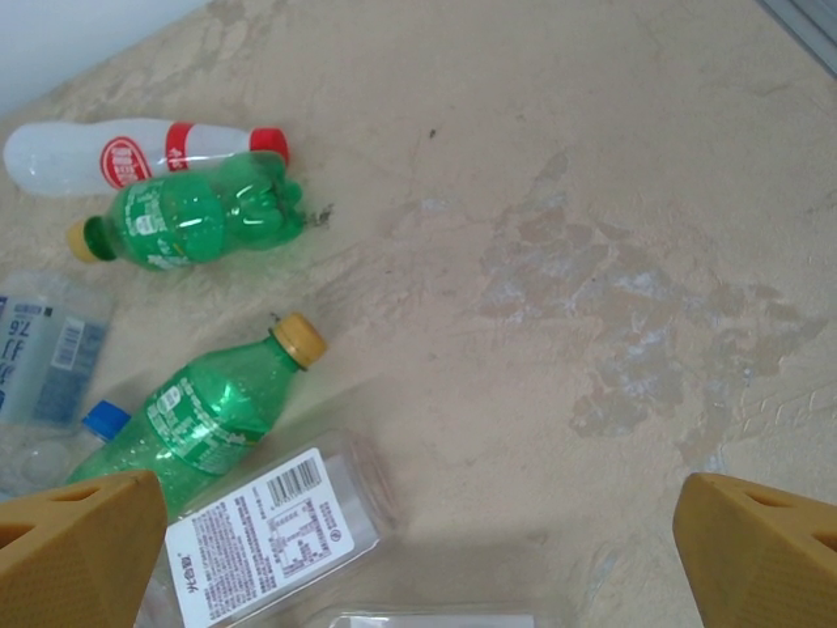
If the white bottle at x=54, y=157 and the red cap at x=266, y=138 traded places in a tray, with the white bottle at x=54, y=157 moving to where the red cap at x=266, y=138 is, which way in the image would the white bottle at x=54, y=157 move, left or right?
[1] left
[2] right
[2] right
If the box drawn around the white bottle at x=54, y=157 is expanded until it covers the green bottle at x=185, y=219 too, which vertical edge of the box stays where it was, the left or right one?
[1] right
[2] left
[2] left
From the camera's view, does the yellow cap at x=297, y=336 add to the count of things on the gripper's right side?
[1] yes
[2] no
[2] no
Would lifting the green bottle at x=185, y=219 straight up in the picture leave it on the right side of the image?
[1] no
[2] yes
[1] no
